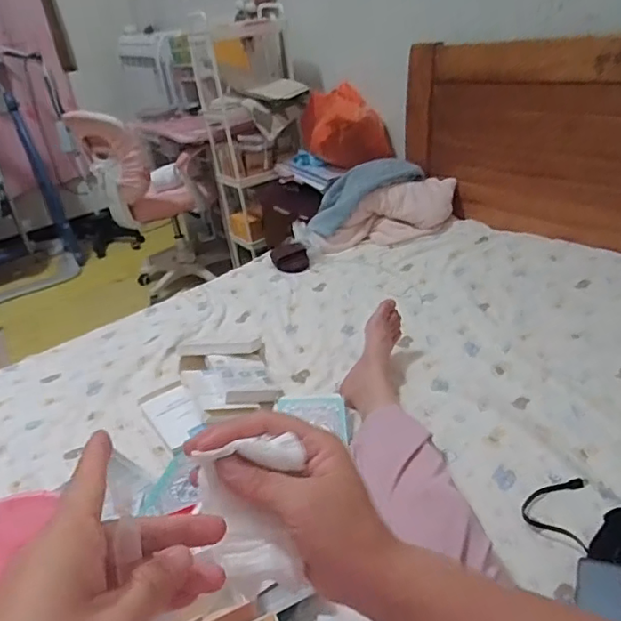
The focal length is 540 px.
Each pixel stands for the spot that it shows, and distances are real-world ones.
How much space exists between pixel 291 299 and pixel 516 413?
64.3 cm

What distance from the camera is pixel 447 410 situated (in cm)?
90.1

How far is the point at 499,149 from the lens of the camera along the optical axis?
1585mm

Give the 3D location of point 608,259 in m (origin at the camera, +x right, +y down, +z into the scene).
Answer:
(0.681, -0.117, 1.232)

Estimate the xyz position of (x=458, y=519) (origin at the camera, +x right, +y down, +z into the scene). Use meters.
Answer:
(0.161, 0.227, 0.588)

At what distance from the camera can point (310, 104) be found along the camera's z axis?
2053mm

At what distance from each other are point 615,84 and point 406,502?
1.10 metres

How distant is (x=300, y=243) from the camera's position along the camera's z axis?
1522mm

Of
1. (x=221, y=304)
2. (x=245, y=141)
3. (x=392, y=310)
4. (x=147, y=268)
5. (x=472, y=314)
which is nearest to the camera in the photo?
(x=392, y=310)

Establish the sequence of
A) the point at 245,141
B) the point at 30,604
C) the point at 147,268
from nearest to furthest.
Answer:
the point at 30,604 → the point at 245,141 → the point at 147,268

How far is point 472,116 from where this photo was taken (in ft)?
5.22

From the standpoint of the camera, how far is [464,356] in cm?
105.4

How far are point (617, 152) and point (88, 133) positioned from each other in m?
1.92

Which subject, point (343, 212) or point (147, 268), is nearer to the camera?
point (343, 212)

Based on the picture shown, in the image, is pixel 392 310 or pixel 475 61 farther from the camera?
pixel 475 61

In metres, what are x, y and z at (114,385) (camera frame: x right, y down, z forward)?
(-0.400, 0.153, 1.102)

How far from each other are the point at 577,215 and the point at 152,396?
115.9 cm

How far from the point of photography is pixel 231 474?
28.4 centimetres

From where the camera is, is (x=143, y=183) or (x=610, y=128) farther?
(x=143, y=183)

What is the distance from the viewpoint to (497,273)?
4.262 ft

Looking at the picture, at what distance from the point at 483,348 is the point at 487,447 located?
0.29 meters

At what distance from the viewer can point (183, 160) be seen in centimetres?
226.5

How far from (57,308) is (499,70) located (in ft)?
7.41
